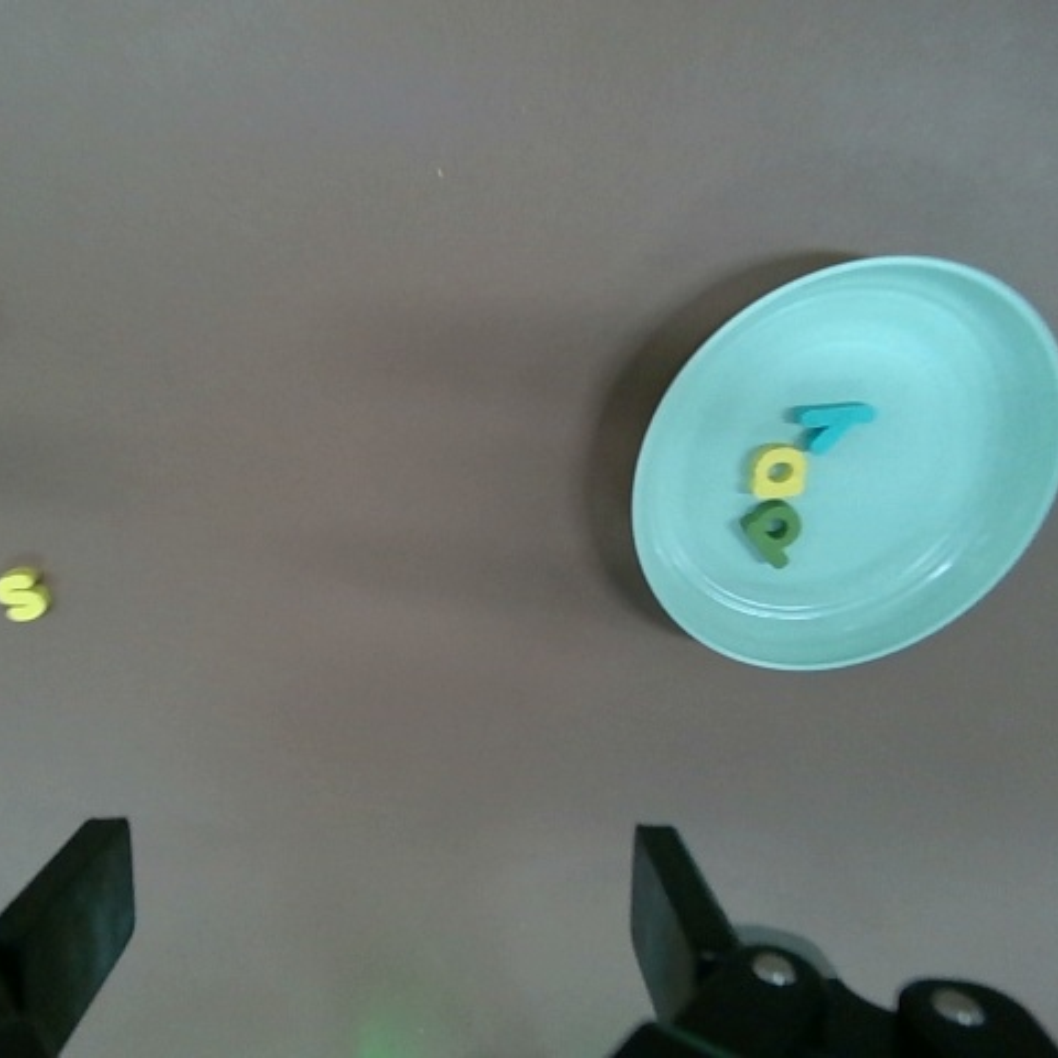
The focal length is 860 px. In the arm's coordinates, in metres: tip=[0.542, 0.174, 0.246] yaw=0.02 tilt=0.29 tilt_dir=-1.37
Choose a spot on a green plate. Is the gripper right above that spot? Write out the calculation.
Green plate: at (970, 375)
Spot straight below the gripper: (386, 452)
Offset right in the picture ~ 0.263 m
Offset up in the picture ~ 0.034 m
Picture right, in the arm's axes = (cos(yaw), sin(yaw)) = (cos(0.02), sin(0.02)) = (1.000, 0.020)
Picture up, in the arm's axes = (-sin(yaw), cos(yaw)) = (-0.020, 1.000)
Move = offset right * picture right + offset up * picture up = 0.263 * (1.000, 0.020) + 0.034 * (-0.020, 1.000) = (0.262, 0.039) m
Target = tip + move = (0.542, 0.174) + (0.262, 0.039) = (0.804, 0.213) m
Length of the move = sqrt(0.262**2 + 0.039**2) = 0.265 m
Lined up (within 0.02 m)? 0.265 >= 0.02, so no
